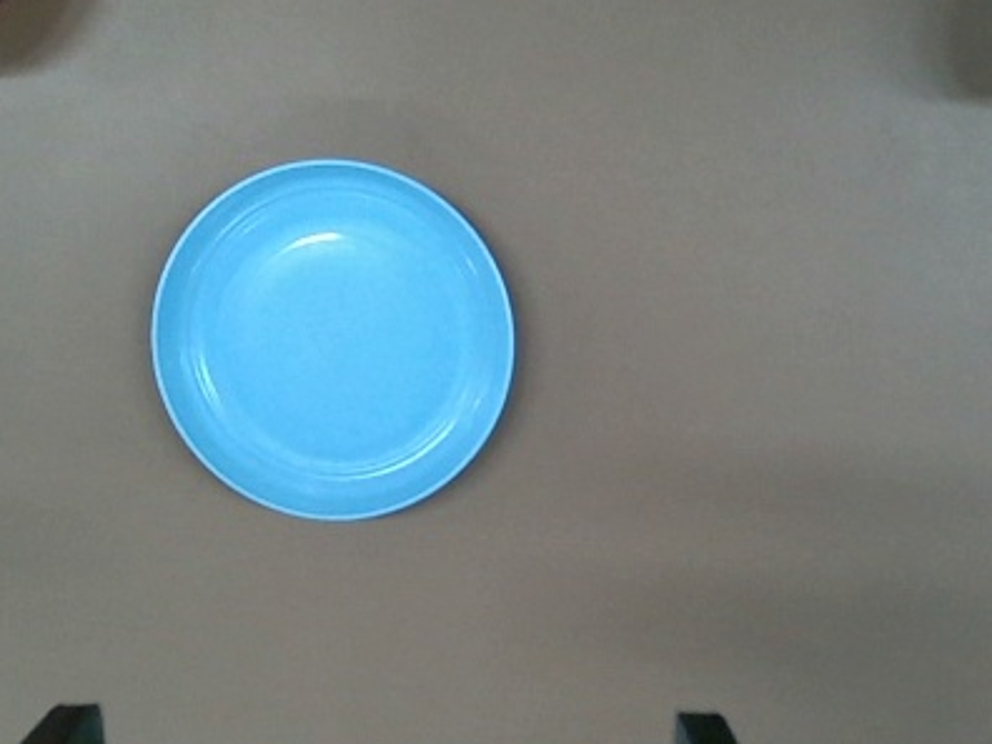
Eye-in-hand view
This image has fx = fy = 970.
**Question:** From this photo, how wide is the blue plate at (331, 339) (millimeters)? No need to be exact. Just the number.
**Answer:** 202

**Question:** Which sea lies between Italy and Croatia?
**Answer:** the Adriatic Sea

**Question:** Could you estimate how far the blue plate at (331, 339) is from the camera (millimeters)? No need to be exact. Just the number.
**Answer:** 548

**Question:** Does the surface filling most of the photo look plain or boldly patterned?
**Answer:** plain

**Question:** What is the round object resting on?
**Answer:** The blue plate is resting on a flat grey-brown surface.

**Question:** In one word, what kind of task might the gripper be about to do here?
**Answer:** grasping

